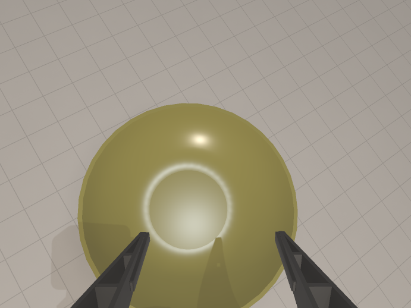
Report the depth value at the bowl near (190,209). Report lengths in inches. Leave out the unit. 9.9
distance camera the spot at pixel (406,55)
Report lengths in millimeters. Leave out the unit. 337
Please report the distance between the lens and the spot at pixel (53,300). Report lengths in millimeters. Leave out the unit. 224
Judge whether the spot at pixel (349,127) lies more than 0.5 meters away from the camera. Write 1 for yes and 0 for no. 0
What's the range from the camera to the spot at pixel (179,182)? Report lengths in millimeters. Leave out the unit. 257
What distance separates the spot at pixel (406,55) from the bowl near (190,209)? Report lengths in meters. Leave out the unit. 0.301
